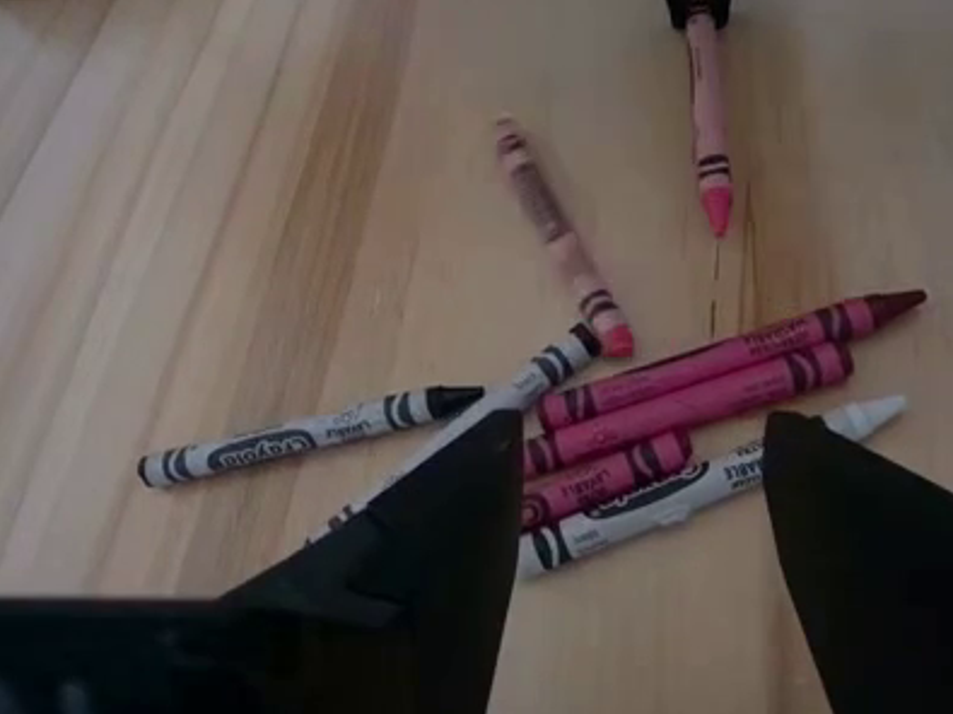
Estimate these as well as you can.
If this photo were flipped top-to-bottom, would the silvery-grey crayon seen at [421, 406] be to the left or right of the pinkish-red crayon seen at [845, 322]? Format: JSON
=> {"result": "left"}
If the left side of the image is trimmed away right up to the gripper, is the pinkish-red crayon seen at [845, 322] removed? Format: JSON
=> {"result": "no"}
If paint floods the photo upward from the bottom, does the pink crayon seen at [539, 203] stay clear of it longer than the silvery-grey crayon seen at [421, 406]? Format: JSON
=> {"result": "yes"}
